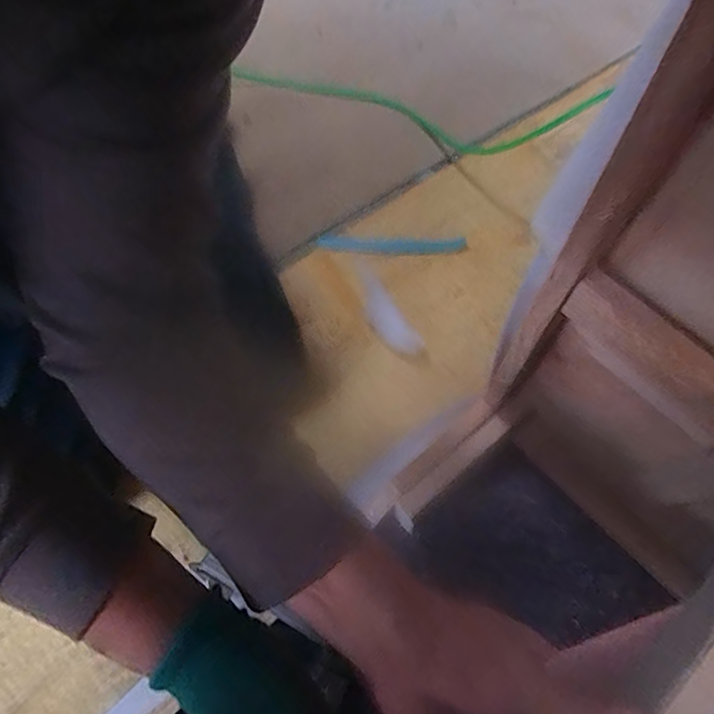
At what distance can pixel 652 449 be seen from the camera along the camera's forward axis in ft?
1.422

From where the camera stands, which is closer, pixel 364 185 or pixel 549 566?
pixel 549 566

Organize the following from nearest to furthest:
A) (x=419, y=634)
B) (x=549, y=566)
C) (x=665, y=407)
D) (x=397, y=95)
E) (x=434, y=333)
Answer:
(x=419, y=634), (x=665, y=407), (x=549, y=566), (x=434, y=333), (x=397, y=95)

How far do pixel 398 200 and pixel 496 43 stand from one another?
0.460 meters

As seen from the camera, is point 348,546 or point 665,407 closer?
point 348,546

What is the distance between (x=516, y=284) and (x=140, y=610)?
60.9 centimetres

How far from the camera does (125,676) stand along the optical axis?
0.531 metres

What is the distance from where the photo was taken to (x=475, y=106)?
2.880 ft

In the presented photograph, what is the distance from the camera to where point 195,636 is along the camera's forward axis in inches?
11.23

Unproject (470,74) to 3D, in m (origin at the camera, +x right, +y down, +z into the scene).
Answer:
(0.218, -0.542, 0.927)

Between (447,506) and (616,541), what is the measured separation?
0.193 meters

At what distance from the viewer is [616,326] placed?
0.332 meters

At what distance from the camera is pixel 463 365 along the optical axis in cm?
66.5

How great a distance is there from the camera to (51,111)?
19.3 centimetres

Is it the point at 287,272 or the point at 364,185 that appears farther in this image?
the point at 364,185

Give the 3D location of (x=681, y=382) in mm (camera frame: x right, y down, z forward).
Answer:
(214, 17, 318)

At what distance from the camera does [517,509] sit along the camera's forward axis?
577 millimetres

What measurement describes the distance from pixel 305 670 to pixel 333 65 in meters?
0.977

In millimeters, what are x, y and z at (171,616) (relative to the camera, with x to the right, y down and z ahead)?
(-108, 152, 286)

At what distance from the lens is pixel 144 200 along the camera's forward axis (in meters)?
0.224

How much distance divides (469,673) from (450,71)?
98.0 cm

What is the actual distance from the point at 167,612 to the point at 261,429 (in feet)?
0.394

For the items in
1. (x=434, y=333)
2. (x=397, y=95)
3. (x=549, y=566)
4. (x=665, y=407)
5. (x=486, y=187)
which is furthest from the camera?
(x=397, y=95)
